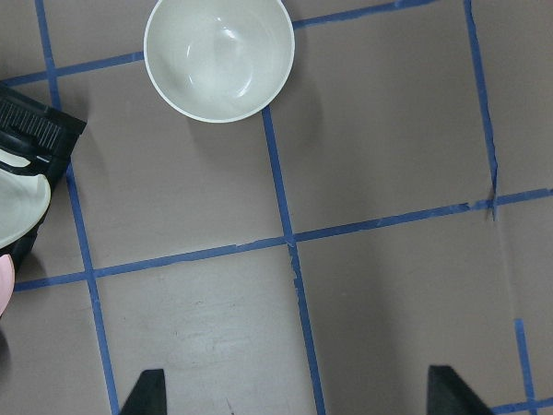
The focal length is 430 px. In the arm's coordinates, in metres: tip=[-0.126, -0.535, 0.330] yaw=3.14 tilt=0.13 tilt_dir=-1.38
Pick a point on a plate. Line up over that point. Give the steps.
Plate: pixel (5, 203)
Going straight down, the gripper lands at: (281, 276)
Gap right in the image ≈ -0.288 m
Gap up in the image ≈ 0.090 m
Image right, in the arm's axes = (cos(yaw), sin(yaw)) = (cos(3.14), sin(3.14)) = (-1.000, 0.002)
Image up, in the arm's axes = (-sin(yaw), cos(yaw)) = (-0.002, -1.000)
Move = gap right × image right + gap up × image up = -0.288 × (-1.000, 0.002) + 0.090 × (-0.002, -1.000) = (0.288, -0.091) m
New position = tip + move = (-0.126, -0.535) + (0.288, -0.091) = (0.162, -0.626) m
Distance to move = √(0.288² + (-0.091)²) = 0.302 m
Lined up to begin with (within 0.02 m)? 0.302 ≥ 0.02, so no
